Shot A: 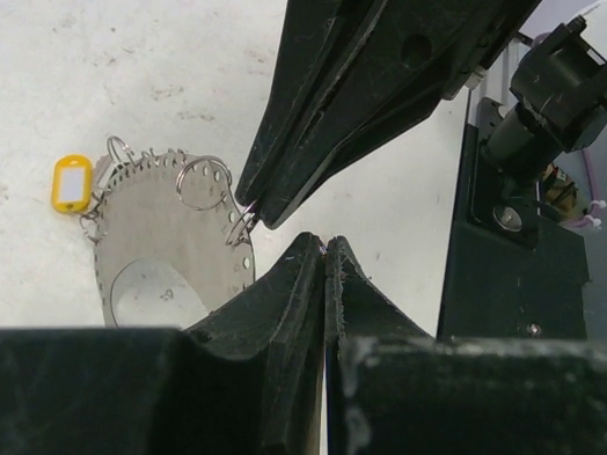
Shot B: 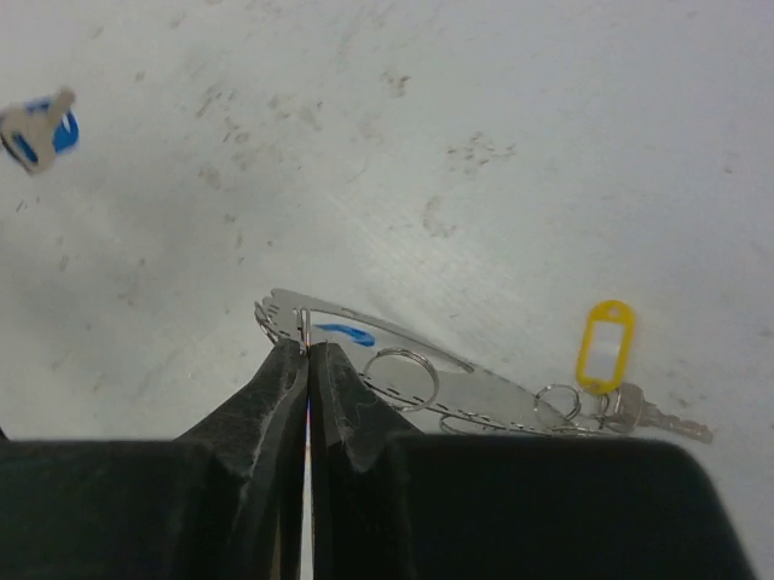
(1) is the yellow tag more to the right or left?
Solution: right
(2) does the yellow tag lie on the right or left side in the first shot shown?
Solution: left
